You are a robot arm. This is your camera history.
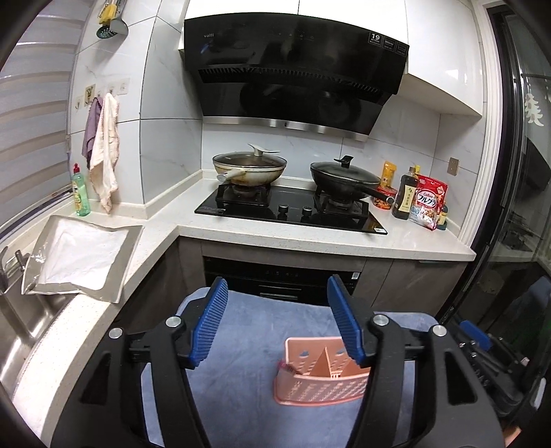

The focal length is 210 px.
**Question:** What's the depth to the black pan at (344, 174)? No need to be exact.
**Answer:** I'd say 79 cm.

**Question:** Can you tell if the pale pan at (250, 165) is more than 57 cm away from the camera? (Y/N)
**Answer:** Y

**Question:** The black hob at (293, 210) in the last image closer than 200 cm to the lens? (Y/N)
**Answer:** Y

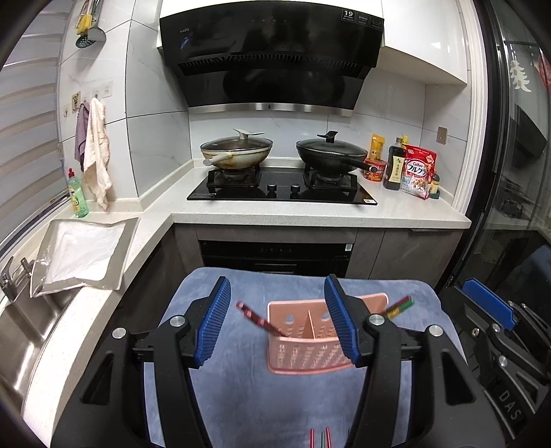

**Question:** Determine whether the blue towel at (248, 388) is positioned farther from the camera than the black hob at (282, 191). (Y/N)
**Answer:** N

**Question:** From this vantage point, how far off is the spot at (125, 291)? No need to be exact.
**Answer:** I'd say 41 cm.

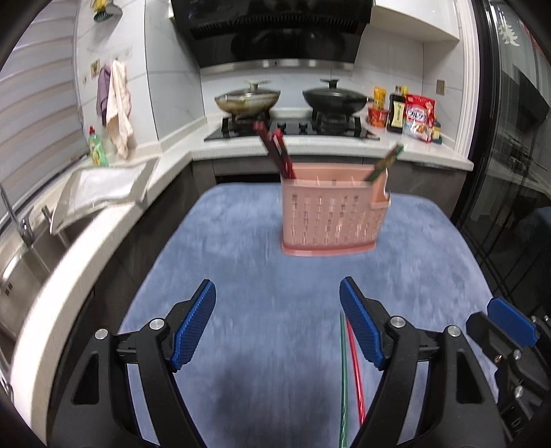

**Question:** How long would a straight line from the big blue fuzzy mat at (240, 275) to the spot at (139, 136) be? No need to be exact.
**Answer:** Roughly 78 cm in a straight line.

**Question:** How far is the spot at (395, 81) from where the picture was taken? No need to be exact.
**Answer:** The camera is 97 cm from the spot at (395, 81).

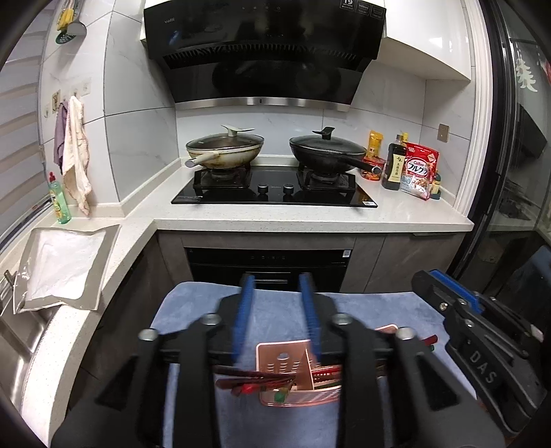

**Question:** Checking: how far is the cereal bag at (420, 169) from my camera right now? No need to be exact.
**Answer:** The depth is 82 cm.

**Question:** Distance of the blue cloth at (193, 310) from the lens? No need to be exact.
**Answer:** About 40 cm.

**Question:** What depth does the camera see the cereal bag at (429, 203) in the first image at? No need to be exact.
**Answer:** That's 87 cm.

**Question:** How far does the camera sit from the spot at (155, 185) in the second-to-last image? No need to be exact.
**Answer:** Close to 53 cm.

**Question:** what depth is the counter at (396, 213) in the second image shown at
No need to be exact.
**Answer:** Depth: 73 cm.

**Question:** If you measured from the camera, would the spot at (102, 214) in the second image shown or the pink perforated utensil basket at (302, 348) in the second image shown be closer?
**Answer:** The pink perforated utensil basket at (302, 348) in the second image shown is the nearer one.

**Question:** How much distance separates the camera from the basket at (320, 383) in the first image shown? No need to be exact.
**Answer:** Roughly 21 cm.

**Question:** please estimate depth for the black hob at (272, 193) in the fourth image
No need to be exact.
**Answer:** Roughly 79 cm from the viewpoint.

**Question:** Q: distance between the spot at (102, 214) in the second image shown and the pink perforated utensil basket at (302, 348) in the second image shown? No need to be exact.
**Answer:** ~89 cm

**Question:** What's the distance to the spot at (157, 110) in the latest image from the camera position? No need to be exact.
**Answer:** About 76 cm from the camera.

